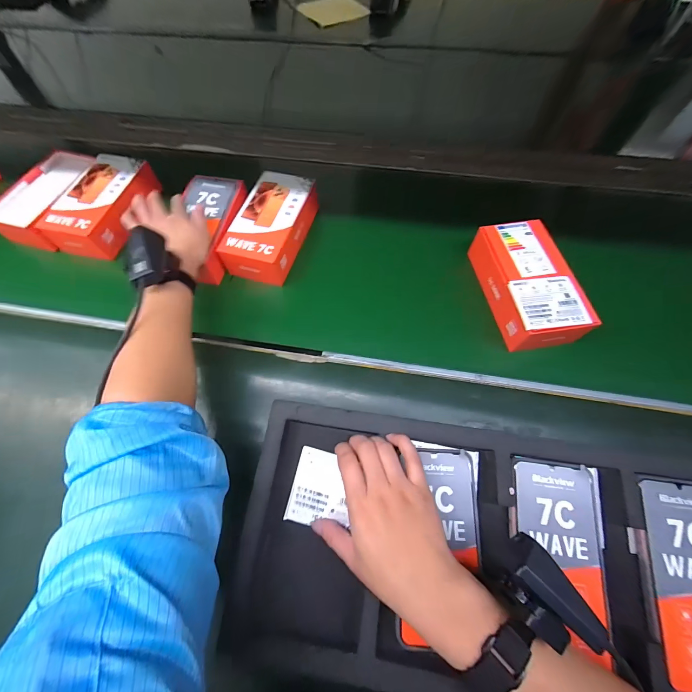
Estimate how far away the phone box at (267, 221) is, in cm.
49.9
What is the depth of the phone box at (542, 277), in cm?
43.4
